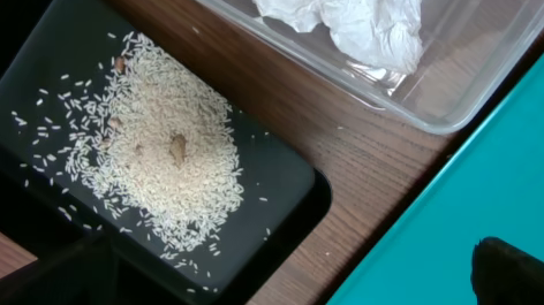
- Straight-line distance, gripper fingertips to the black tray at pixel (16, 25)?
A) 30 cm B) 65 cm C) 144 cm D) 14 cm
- A
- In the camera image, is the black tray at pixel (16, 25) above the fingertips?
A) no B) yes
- B
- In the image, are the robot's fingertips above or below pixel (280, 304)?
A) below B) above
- B
